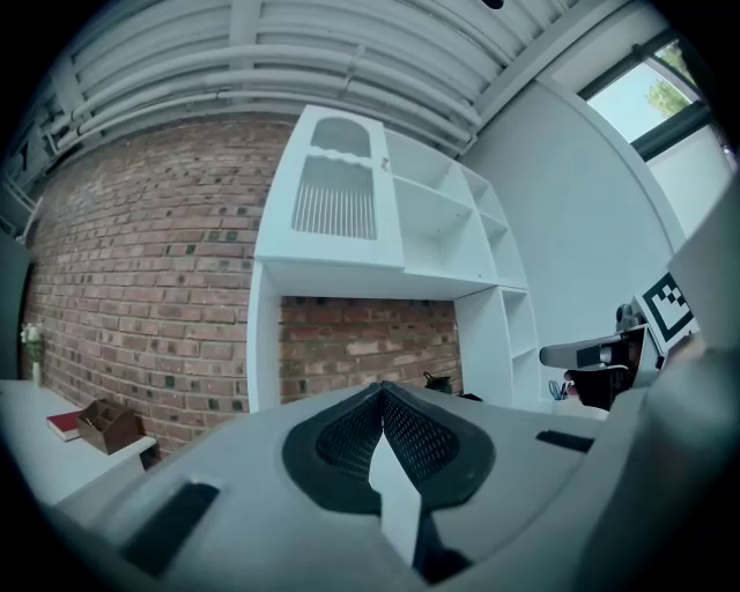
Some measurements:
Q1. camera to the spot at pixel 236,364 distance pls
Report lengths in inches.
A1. 17.5

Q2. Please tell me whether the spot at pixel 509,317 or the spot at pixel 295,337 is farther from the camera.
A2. spot at pixel 509,317

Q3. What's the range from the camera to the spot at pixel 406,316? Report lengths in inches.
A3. 28.0

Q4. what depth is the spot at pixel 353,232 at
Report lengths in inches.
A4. 13.7

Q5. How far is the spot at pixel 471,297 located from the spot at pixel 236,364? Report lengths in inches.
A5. 34.2

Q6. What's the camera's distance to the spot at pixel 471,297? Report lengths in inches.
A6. 25.4

